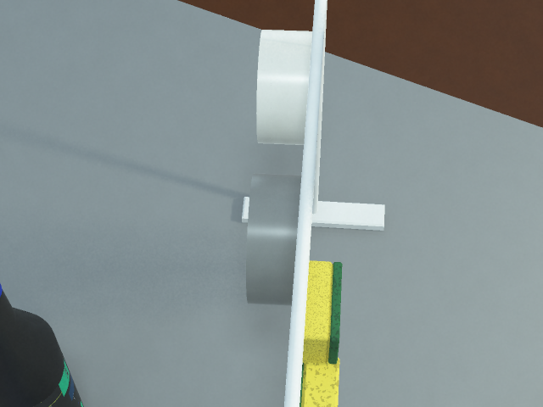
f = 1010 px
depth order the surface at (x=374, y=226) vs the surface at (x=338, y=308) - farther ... The surface at (x=374, y=226).
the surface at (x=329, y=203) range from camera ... 114.0 centimetres.
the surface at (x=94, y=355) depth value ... 104.8 centimetres.
